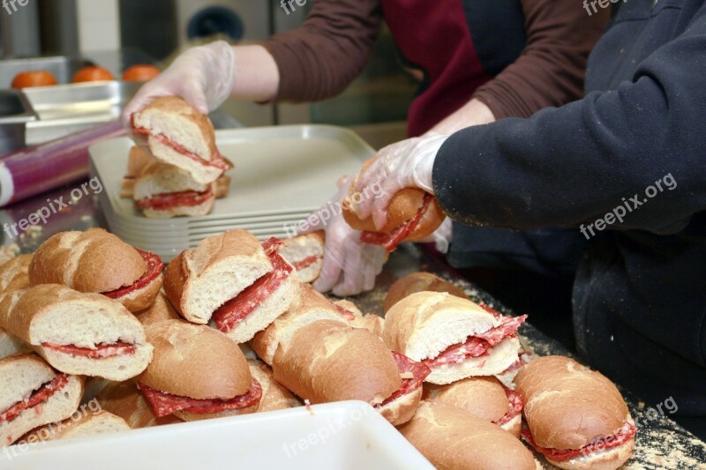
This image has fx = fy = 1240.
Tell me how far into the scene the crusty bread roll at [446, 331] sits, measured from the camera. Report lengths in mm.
roughly 1103 millimetres
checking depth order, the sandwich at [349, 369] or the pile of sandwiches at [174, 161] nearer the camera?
the sandwich
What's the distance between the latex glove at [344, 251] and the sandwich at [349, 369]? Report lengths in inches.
roughly 12.8 inches
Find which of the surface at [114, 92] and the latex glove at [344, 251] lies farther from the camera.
the surface at [114, 92]
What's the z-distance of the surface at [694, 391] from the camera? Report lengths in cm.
roughly 127.1 centimetres
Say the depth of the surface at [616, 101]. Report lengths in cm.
roughly 110.7 centimetres
